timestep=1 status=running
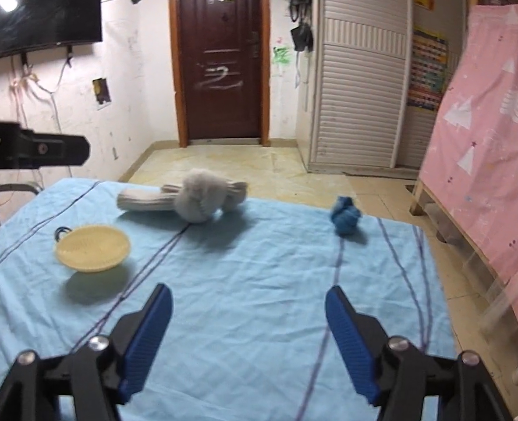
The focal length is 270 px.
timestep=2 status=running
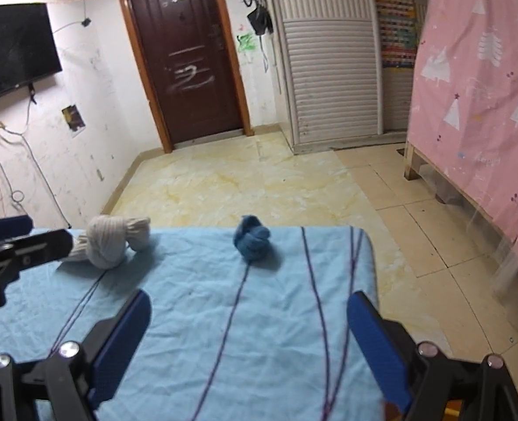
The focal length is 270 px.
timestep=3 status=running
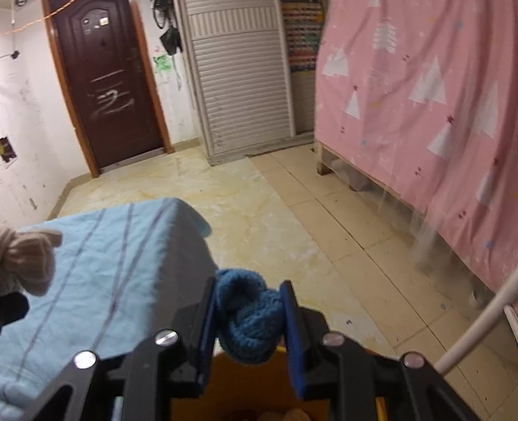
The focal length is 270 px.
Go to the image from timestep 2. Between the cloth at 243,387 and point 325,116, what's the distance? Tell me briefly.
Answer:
The distance is about 2.003 m.
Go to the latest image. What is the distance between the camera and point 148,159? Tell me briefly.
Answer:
Maybe 2.500 m.
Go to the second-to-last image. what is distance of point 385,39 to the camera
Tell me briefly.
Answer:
I'd estimate 1.574 m.
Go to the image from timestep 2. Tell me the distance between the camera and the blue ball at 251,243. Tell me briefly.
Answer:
It's 0.238 m away.
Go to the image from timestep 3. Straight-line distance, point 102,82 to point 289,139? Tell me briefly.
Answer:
Somewhere around 1.860 m.
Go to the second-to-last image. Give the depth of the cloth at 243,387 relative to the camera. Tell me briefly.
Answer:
About 0.154 m.
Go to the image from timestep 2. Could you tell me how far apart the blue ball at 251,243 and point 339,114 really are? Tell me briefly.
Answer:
The distance is about 1.926 m.
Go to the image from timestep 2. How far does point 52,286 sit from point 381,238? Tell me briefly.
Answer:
Estimated: 1.320 m.
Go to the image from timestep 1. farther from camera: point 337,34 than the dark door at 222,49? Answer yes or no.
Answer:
No.
